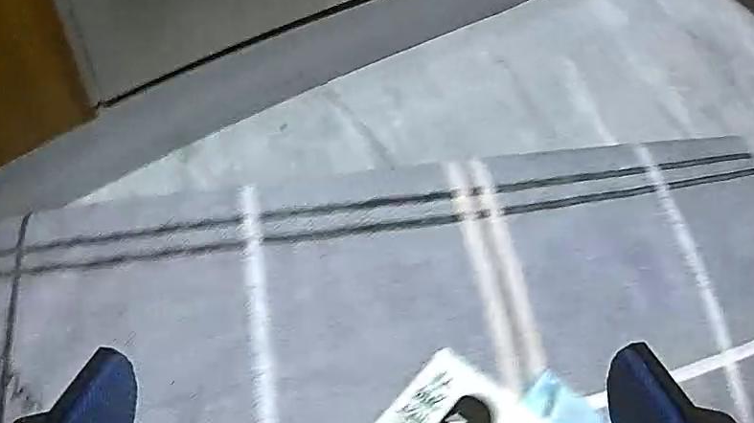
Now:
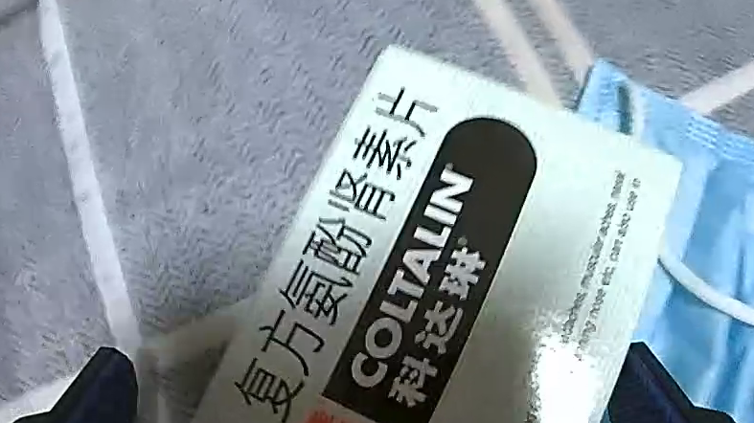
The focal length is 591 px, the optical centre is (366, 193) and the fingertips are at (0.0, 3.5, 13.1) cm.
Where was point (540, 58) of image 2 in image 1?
[514, 363]
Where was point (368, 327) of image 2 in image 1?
out of view
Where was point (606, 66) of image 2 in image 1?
[550, 374]
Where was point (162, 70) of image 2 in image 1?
[317, 317]
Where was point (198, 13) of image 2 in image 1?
[342, 290]
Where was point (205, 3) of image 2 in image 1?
[347, 286]
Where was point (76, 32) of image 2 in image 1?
[268, 276]
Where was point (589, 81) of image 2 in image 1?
[536, 382]
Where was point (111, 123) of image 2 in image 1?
[282, 338]
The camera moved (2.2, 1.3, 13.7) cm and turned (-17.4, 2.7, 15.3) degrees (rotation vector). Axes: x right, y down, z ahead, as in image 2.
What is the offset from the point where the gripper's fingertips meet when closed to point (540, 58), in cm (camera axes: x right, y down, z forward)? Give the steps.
Match in image 1: (514, 363)
Lens distortion: too large to triangulate
Depth by eye ~ 14.6 cm
Right of the camera ~ 4.5 cm
Down from the camera ~ -3.5 cm
Offset = (right, down, depth) - fingertips = (4.5, -3.5, 14.6) - (0.0, 3.5, 13.1) = (4.5, -7.0, 1.5) cm
Between the fingers? no
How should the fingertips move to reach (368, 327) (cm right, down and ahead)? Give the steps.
Match in image 1: out of view, so can't triangulate
Depth by eye ~ 10.6 cm
Right of the camera = (x - centre x) * depth / focal length = (368 - 366) * 10.6 / 591 = 0.0 cm
Down from the camera = (y - centre y) * depth / focal length = (327 - 193) * 10.6 / 591 = 2.4 cm
Offset = (right, down, depth) - fingertips = (0.0, 2.4, 10.6) - (0.0, 3.5, 13.1) = (0.0, -1.1, -2.5) cm
Between the fingers? maybe
